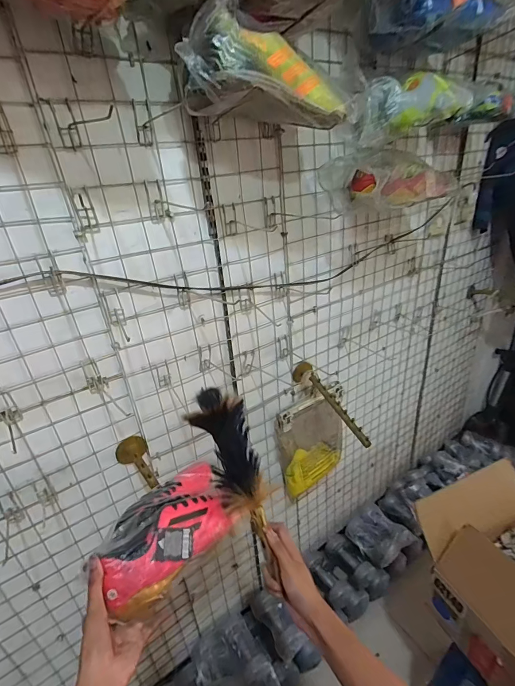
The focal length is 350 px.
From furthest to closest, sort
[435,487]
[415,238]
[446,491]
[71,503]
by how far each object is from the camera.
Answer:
[435,487]
[415,238]
[446,491]
[71,503]

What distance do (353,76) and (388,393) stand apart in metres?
1.048

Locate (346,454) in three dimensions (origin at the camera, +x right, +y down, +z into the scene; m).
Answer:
(0.339, 0.427, 1.318)

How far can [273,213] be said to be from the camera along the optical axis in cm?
79.8

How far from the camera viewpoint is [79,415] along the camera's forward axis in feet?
2.274

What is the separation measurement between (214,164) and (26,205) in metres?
0.339

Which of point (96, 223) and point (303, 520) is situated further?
point (303, 520)

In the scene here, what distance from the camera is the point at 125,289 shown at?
26.00 inches

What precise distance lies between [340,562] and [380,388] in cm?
70.4

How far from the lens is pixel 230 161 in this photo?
0.696 m

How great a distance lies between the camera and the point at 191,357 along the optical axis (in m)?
0.796

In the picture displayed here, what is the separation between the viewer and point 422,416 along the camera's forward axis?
160.2 centimetres

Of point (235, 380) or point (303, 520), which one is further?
point (303, 520)

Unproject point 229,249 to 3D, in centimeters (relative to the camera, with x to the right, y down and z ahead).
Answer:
(-6.2, -20.8, 76.6)

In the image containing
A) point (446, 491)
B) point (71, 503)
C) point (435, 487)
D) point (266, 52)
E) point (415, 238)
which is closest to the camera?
point (266, 52)

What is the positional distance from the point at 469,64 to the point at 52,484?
1560 mm

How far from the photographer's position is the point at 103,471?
0.765m

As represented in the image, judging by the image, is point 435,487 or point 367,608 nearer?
point 367,608

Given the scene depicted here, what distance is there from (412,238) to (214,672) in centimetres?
152.0

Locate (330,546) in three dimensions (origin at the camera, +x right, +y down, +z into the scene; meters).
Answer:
(0.287, 0.802, 1.361)

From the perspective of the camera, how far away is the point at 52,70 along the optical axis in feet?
1.642

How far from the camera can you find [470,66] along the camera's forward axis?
3.385 ft

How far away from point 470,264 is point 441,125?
59.3cm
